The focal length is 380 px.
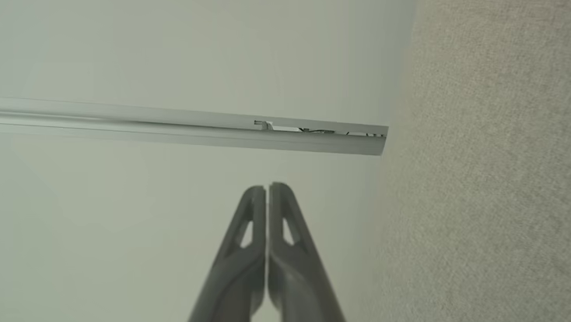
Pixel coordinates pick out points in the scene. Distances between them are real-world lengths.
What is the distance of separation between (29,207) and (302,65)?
64.6cm

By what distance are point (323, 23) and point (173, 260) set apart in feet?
1.968

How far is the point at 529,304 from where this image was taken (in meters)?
0.186

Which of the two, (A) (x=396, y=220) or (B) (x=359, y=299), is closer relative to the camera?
(A) (x=396, y=220)

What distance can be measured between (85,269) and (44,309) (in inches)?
6.78

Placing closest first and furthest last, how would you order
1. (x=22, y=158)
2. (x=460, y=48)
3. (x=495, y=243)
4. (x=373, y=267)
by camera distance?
(x=495, y=243)
(x=460, y=48)
(x=373, y=267)
(x=22, y=158)

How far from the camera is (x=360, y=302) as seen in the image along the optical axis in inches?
17.55

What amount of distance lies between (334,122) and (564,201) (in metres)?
0.589

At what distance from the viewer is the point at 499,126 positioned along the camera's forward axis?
0.725 feet

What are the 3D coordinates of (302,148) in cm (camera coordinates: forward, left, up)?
(78.2, -3.0, 2.5)

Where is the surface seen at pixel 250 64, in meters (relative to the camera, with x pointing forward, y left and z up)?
(0.692, 0.067, 0.175)

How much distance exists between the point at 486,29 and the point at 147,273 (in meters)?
0.846

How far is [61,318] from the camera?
0.911m

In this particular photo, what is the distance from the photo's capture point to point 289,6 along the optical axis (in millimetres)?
656

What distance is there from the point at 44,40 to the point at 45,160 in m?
0.242

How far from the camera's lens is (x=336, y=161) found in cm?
79.8

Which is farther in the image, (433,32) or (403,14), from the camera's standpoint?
(403,14)

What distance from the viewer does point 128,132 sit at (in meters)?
0.737

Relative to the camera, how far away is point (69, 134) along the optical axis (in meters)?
0.724

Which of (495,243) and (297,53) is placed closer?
(495,243)

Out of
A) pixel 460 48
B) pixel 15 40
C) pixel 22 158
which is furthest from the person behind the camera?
pixel 22 158

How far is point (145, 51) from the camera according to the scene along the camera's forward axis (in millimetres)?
670

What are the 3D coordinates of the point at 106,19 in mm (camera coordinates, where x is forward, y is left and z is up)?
(642, 312, 246)
